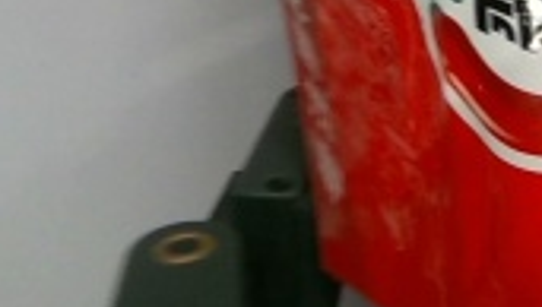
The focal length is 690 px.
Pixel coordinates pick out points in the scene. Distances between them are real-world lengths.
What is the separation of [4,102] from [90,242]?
3.4 cm

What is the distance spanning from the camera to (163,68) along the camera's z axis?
0.474ft

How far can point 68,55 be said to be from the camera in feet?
0.48

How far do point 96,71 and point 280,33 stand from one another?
3.7 cm

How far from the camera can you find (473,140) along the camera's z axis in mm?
127

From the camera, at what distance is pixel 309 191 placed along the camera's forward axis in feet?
0.26

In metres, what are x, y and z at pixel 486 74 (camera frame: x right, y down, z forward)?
(0.043, -0.016, 0.132)

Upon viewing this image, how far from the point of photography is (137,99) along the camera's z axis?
0.466 feet

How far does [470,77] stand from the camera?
131mm

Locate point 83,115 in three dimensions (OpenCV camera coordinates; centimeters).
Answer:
(-3.5, -0.8, 14.2)

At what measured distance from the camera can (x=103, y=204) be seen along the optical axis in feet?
0.44

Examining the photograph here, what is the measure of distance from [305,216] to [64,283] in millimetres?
66

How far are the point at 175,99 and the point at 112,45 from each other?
19mm

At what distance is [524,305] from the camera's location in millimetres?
117

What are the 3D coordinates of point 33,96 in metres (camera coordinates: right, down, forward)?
(-0.045, -0.012, 0.144)

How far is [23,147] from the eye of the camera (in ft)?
0.46

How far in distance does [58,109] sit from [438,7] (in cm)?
7.8
